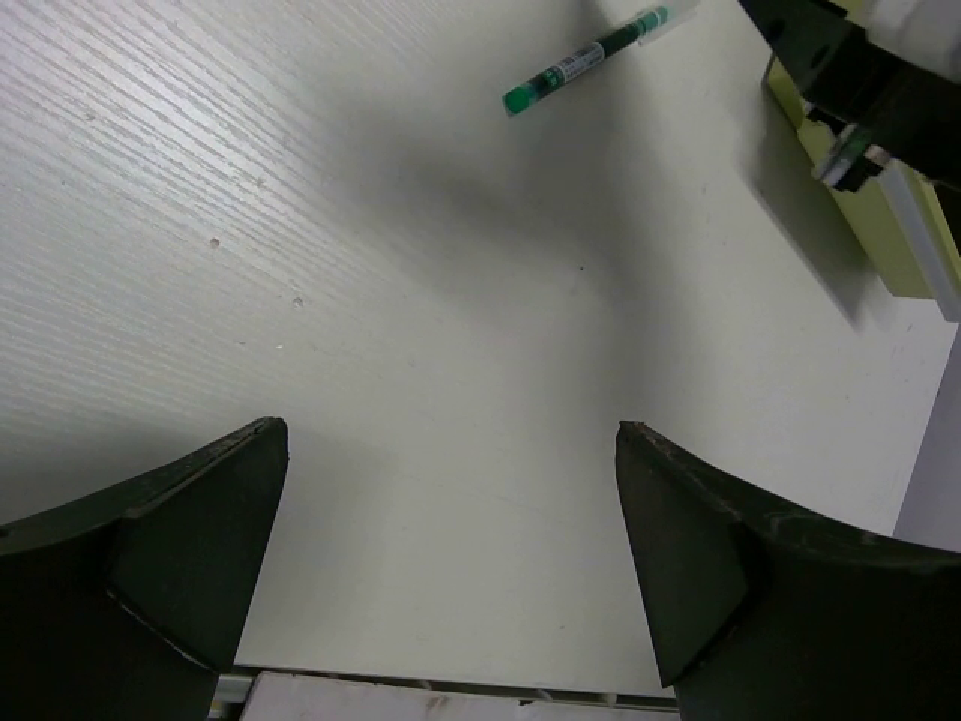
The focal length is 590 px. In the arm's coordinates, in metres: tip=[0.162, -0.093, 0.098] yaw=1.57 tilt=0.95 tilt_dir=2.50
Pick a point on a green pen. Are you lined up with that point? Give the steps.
Green pen: at (605, 45)
Spot straight below the gripper: (301, 377)
Gap right in the picture ≈ 0.148 m
Gap up in the picture ≈ 0.142 m
Picture right, in the arm's axes = (cos(yaw), sin(yaw)) = (cos(1.57), sin(1.57)) = (0.001, 1.000)
Picture up, in the arm's axes = (-sin(yaw), cos(yaw)) = (-1.000, 0.001)
Move = gap right × picture right + gap up × picture up = 0.148 × (0.001, 1.000) + 0.142 × (-1.000, 0.001) = (-0.142, 0.148) m
Target = tip + move = (0.162, -0.093) + (-0.142, 0.148) = (0.020, 0.055) m
Distance to move = √((-0.142)² + 0.148²) = 0.205 m
Lined up (within 0.02 m)? 0.205 ≥ 0.02, so no
